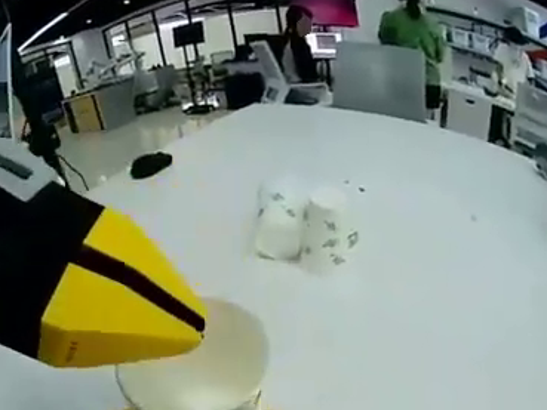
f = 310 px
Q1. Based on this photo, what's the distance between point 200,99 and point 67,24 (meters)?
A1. 3.430 m

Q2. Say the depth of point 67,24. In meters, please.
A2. 4.468 m

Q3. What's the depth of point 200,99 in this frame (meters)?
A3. 4.689 m

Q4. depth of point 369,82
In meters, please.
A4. 1.362 m

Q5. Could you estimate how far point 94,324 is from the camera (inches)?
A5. 2.6 in

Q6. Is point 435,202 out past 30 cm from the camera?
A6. yes

